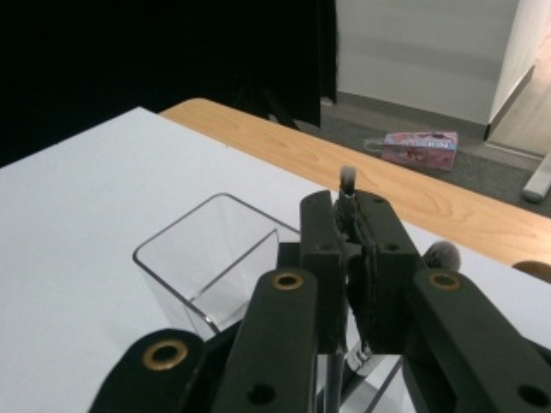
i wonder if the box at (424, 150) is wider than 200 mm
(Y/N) N
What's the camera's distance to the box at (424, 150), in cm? 139.2 cm
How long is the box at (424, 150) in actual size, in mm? 266 mm
